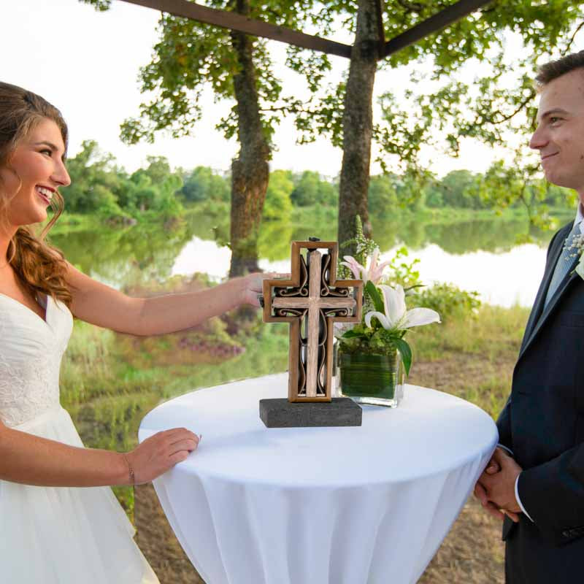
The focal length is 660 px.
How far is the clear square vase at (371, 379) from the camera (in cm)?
183.1
